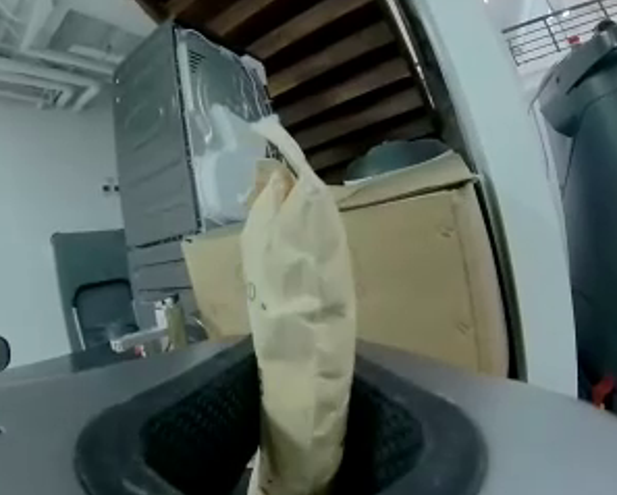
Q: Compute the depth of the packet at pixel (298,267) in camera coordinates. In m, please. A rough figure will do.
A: 0.08
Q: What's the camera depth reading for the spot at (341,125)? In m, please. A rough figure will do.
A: 2.26
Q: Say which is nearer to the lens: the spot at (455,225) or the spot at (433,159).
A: spot at (455,225)
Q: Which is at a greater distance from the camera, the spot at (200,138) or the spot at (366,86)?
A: spot at (366,86)
